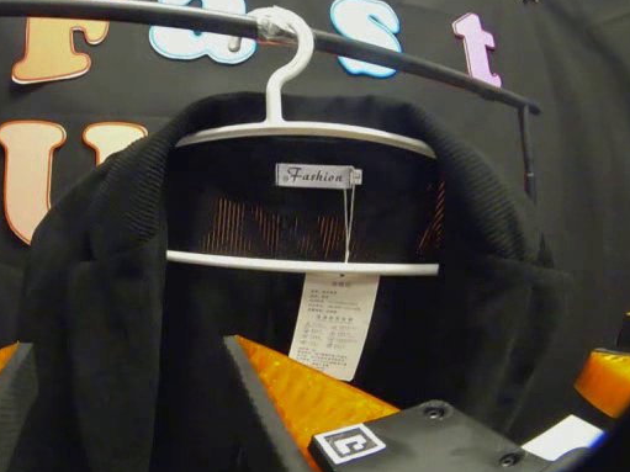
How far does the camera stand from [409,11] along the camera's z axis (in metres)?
0.949

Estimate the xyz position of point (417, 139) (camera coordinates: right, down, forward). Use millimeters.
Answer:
(72, -65, 251)

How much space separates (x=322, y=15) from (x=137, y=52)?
18.18 inches

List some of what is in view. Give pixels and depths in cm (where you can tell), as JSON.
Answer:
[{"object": "black jacket", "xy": [130, 334]}, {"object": "paper tag", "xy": [333, 322], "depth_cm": 26.0}]

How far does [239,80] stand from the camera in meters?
0.779

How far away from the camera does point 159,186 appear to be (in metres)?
0.227

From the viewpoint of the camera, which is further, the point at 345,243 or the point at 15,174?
the point at 15,174

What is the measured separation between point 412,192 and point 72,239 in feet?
0.792

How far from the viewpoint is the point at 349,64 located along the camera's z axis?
0.870 metres

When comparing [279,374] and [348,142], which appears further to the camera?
[348,142]

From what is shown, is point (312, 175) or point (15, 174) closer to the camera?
point (312, 175)

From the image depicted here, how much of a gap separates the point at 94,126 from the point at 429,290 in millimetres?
764

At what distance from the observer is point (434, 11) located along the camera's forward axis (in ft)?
3.198

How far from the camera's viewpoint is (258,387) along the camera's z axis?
11.6 cm

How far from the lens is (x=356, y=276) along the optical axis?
0.838 ft

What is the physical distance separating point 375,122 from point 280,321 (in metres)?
0.159

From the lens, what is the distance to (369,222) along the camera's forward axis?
10.43 inches

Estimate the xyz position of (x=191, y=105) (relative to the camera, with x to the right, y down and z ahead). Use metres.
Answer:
(-0.078, -0.098, 0.237)
